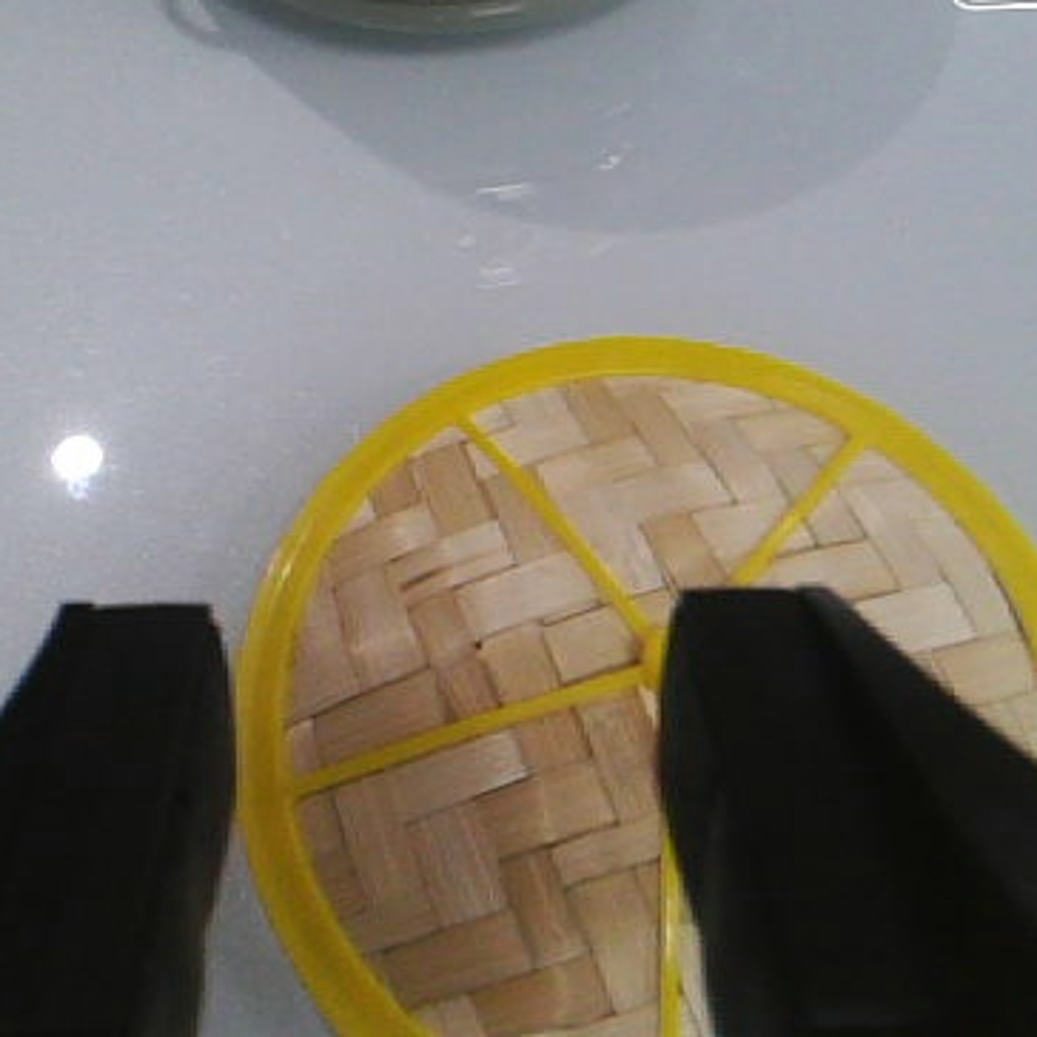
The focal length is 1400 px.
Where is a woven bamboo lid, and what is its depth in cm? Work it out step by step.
Location: (451, 659)
Endpoints: (265, 893), (969, 477)
Apparent size = √((969 − 265)² + (893 − 477)²) = 818 px
Actual size ≈ 22.2 cm
Depth = focal length × actual size ÷ apparent size = 1400 × 22.2 ÷ 818 = 38.0 cm
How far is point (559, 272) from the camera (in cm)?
46.4
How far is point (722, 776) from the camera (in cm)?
8.8
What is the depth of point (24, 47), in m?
0.527
